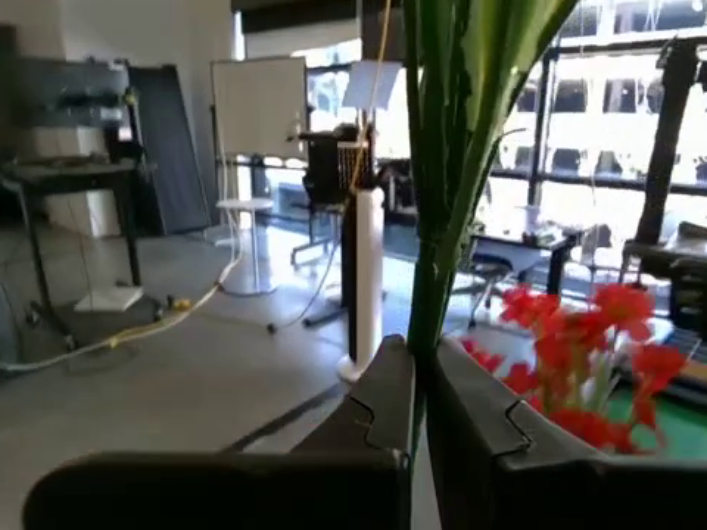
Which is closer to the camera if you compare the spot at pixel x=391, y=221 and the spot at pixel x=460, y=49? the spot at pixel x=460, y=49
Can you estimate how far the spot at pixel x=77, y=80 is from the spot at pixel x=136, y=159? 1.6 feet
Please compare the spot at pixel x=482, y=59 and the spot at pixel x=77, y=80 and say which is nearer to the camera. the spot at pixel x=482, y=59
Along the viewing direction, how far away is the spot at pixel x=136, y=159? 9.1 feet
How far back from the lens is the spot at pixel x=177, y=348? 9.4 feet
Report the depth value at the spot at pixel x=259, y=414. 7.3 feet
